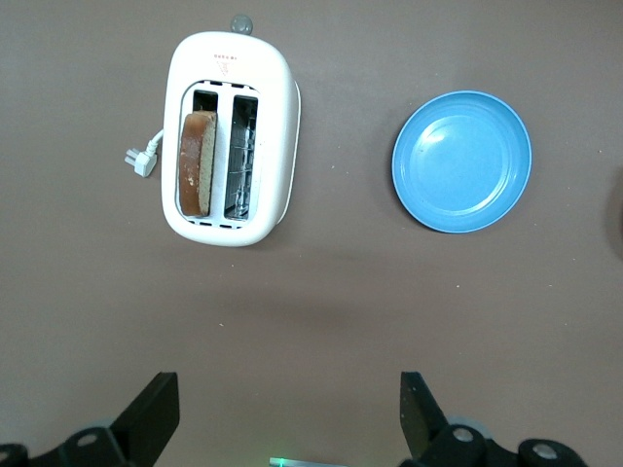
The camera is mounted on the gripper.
Suppose a sheet of paper hides the photo's left half. Would most of the crusty brown bread slice @ [200, 124] be hidden?
yes
If I add a logo on one half, which half keeps it off the crusty brown bread slice @ [200, 124], right or left?
right
